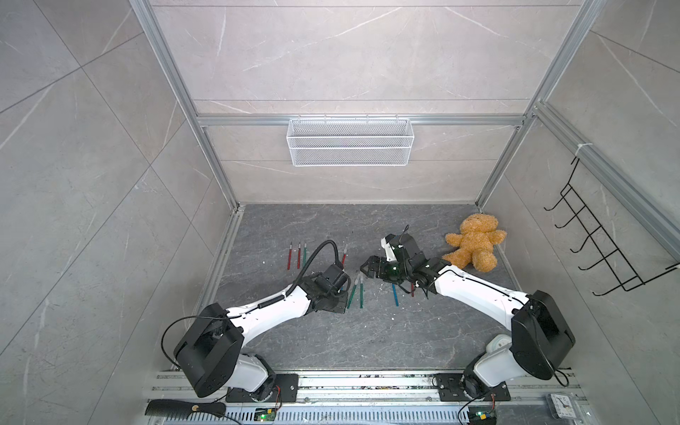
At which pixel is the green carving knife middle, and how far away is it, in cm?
(351, 297), 93.5 cm
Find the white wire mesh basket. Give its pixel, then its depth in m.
(310, 146), 0.896 m
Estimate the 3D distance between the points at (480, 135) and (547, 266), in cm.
53.6
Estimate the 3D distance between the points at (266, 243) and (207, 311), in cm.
64.5
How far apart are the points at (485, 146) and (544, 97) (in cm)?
23.4
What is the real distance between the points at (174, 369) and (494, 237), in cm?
119.1
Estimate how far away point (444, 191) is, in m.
1.220
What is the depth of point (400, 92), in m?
0.874
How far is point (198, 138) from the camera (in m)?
0.968
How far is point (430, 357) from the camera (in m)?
0.809
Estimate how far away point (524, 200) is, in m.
1.006
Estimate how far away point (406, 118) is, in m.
0.919
